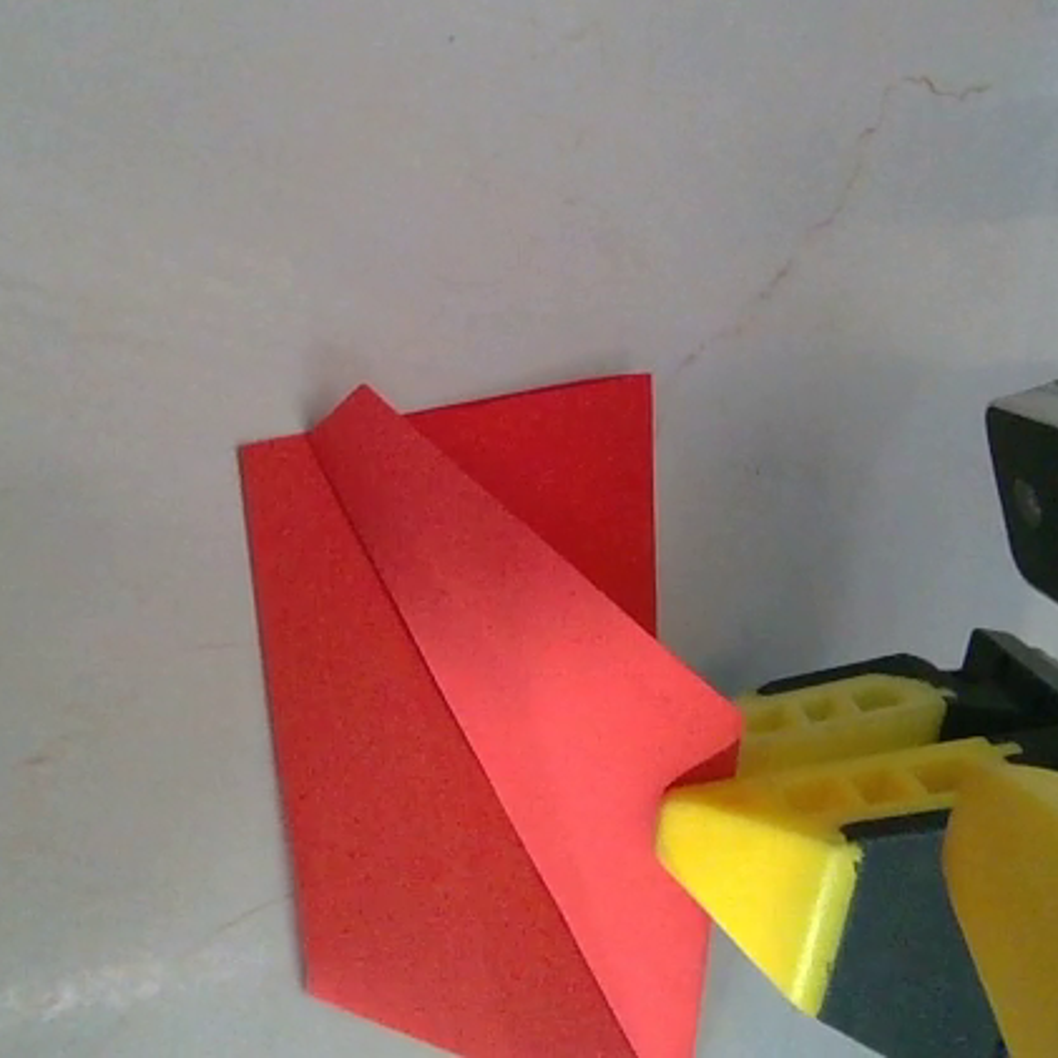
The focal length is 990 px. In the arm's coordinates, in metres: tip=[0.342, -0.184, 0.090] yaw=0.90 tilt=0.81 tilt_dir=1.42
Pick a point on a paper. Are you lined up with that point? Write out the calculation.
Paper: pixel (488, 725)
Spot straight below the gripper: (126, 661)
Offset right in the picture ≈ 0.064 m
Offset up in the picture ≈ -0.023 m
Picture right, in the arm's axes = (cos(yaw), sin(yaw)) = (cos(0.90), sin(0.90)) = (0.622, 0.783)
Picture up, in the arm's axes = (-sin(yaw), cos(yaw)) = (-0.783, 0.622)
Move = offset right × picture right + offset up × picture up = 0.064 × (0.622, 0.783) + (-0.023) × (-0.783, 0.622) = (0.058, 0.036) m
New position = tip + move = (0.342, -0.184) + (0.058, 0.036) = (0.400, -0.148) m
Length of the move = √(0.058² + 0.036²) = 0.068 m
Lined up (within 0.02 m)? 0.068 ≥ 0.02, so no
